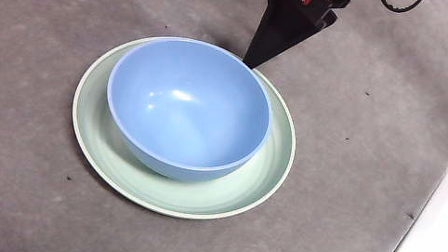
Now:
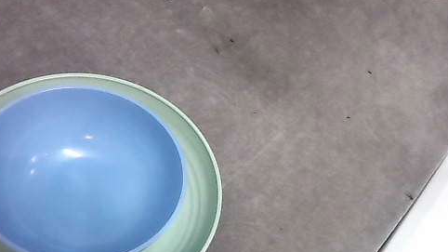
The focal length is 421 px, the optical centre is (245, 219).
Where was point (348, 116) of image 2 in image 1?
[347, 138]
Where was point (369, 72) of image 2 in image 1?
[367, 93]
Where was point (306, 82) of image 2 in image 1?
[305, 105]
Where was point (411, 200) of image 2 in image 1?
[411, 219]
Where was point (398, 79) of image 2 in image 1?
[395, 100]
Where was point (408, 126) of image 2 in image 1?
[407, 145]
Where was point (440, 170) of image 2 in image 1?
[439, 189]
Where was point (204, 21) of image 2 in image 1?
hidden
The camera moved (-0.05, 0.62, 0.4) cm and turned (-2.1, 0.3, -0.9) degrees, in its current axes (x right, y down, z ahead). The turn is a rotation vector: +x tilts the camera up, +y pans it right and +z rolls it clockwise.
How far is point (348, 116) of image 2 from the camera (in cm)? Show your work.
Same point in image 1: (347, 138)
Lens distortion: small
Without the rotation = (347, 138) rotated by (2.1, -0.3, 0.9) degrees = (347, 124)
Shift in y = 124 − 116 = 8 px, too small to triangulate
Depth ≈ 45.1 cm
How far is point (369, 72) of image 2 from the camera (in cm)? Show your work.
Same point in image 1: (367, 93)
Lens distortion: small
Without the rotation = (367, 93) rotated by (2.1, -0.3, 0.9) degrees = (368, 78)
Shift in y = 78 − 72 = 6 px, too small to triangulate
Depth ≈ 49.0 cm
